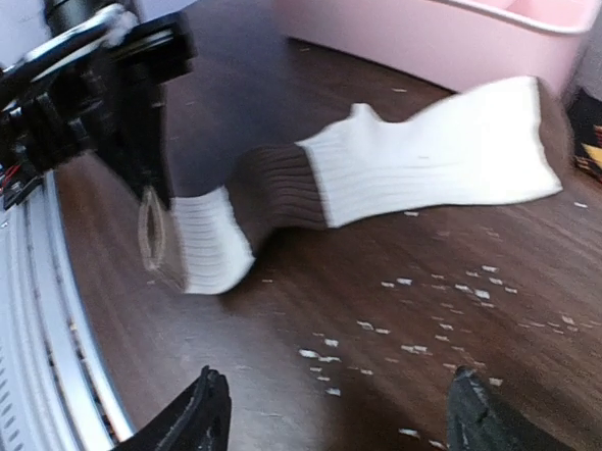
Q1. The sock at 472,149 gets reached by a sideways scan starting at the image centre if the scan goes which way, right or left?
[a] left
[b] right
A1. b

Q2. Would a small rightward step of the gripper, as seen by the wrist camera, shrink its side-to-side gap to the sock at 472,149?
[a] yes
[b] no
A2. a

